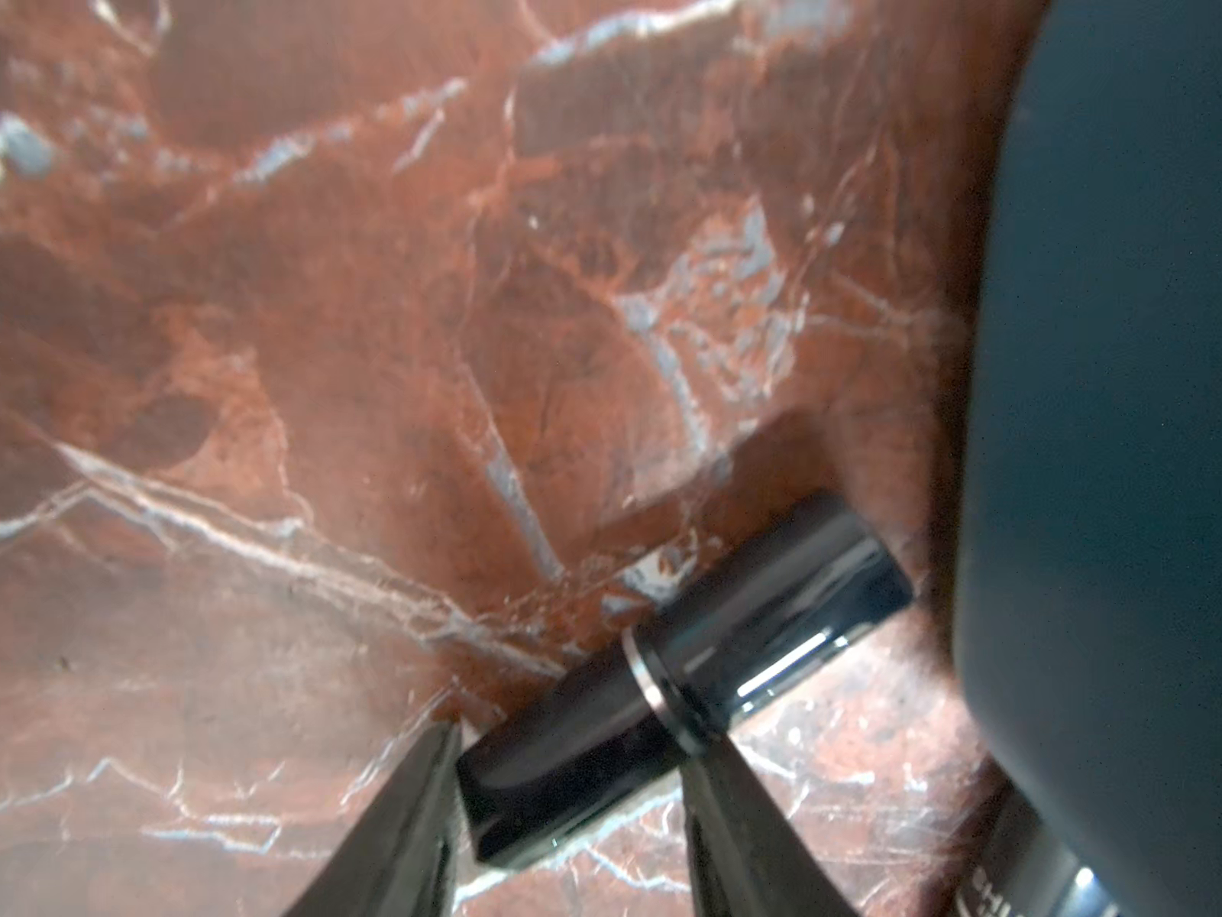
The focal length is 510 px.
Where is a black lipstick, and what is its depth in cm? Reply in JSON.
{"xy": [812, 581], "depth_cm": 7.8}
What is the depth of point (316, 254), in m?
0.069
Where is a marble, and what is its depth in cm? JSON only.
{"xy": [358, 326], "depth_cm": 7.2}
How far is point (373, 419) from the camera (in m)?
0.077
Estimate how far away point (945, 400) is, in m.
0.083
